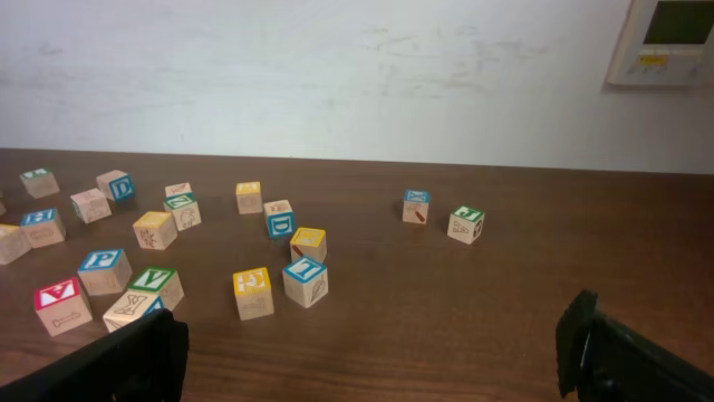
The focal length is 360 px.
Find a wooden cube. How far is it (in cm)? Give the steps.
Pixel: (63, 310)
Edge pixels: (53, 284), (70, 328)
Size in the image = sqrt((70 - 53)^2 + (328 - 284)^2) = 47 px
True size: about 4.1 cm
Distance = focal length * true size / size in the image = 360 * 4.1 / 47 = 31.4 cm
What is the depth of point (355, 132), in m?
0.619
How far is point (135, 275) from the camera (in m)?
0.374
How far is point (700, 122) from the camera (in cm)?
56.3
